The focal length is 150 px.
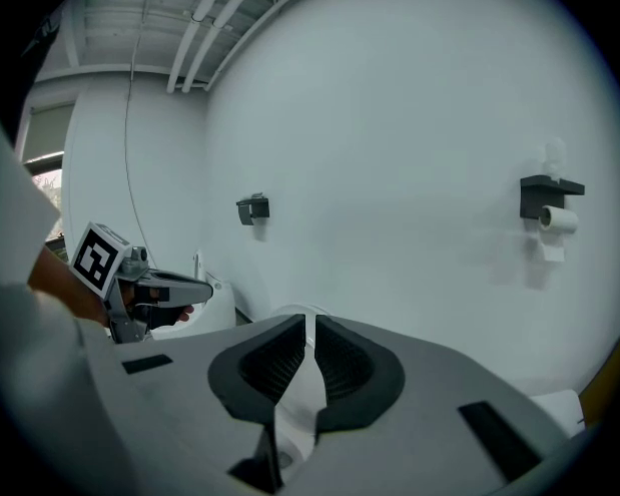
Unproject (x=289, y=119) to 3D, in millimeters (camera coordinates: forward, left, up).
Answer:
(547, 88, 568)

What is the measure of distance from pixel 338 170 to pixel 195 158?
5.418 feet

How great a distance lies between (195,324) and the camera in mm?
760

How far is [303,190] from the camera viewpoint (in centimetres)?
59.7

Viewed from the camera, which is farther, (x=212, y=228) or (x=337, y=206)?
(x=212, y=228)

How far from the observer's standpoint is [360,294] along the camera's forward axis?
545mm

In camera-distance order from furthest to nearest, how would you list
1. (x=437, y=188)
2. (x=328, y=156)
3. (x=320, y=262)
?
(x=320, y=262), (x=328, y=156), (x=437, y=188)

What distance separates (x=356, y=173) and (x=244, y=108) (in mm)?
913

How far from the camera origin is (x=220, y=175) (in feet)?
3.46

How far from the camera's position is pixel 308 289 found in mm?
704

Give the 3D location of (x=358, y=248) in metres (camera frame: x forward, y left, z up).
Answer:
(0.513, -0.166, 0.000)

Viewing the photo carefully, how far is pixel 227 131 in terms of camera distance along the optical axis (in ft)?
2.92

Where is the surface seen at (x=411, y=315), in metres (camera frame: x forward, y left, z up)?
(0.437, -0.340, -0.228)

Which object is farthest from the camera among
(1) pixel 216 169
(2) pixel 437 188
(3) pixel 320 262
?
(1) pixel 216 169

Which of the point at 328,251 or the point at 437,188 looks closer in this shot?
the point at 437,188

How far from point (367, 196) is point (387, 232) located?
0.13m

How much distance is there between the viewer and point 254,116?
678 mm

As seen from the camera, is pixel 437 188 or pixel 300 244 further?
pixel 300 244

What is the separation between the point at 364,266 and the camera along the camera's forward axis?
513 millimetres

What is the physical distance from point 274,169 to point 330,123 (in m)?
0.34

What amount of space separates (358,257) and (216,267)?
4.988 ft

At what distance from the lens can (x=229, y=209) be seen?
103.6 cm

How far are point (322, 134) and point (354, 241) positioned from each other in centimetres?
41.5
